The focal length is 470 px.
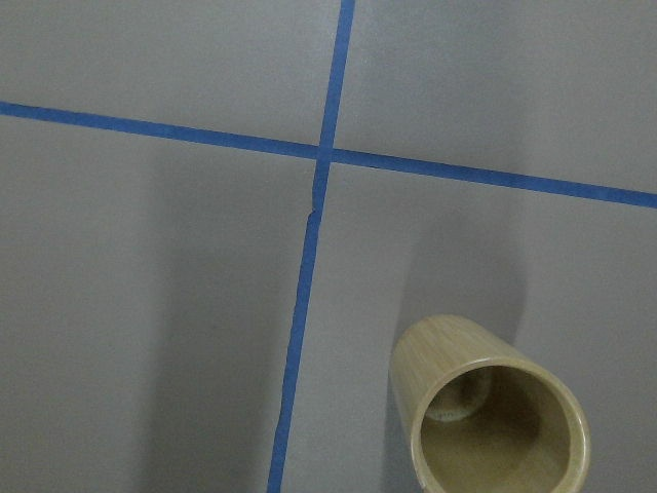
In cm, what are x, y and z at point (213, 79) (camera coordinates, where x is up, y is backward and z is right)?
(12.2, -35.1, -8.6)

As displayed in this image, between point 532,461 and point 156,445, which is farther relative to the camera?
point 156,445

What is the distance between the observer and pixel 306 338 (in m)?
0.35

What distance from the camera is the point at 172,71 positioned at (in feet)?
1.15

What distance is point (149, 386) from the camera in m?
0.36

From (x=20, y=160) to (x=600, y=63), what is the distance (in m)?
0.43

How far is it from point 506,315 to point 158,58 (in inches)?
12.54

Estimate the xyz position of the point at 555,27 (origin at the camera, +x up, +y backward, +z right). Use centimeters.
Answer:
(15.6, -34.0, 16.2)

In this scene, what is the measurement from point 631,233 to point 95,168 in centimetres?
39.5

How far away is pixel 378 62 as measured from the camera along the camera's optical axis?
346 millimetres

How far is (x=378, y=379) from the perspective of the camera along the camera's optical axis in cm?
35.0

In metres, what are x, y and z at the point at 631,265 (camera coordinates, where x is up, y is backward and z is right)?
(-0.015, -0.341, 0.217)

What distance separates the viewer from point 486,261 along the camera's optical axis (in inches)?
13.58

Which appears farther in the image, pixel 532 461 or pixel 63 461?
pixel 63 461

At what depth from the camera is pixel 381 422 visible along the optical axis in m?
0.35

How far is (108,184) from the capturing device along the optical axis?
0.35 m

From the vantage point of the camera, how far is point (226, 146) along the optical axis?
35.1 centimetres

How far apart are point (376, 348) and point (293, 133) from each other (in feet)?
0.56

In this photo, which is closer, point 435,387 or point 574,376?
point 435,387

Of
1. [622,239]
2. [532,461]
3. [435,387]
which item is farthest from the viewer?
[622,239]

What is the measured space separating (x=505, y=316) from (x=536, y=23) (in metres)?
0.21

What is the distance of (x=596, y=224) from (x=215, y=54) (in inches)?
11.97

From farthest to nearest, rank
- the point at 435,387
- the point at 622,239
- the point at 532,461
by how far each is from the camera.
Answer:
1. the point at 622,239
2. the point at 532,461
3. the point at 435,387
